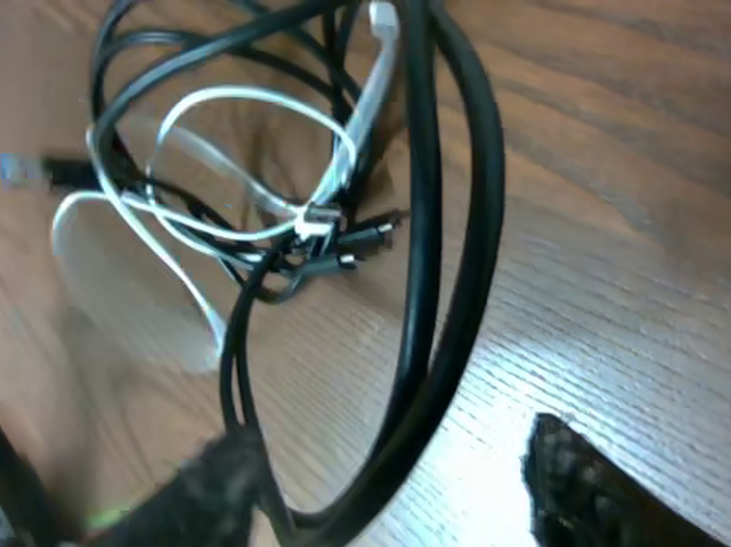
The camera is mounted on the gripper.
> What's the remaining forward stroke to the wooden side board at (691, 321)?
Approx. 6 cm
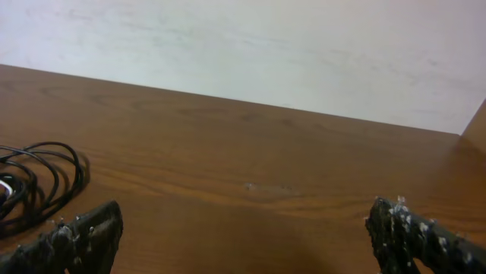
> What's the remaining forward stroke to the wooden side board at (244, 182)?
Approx. 23 cm
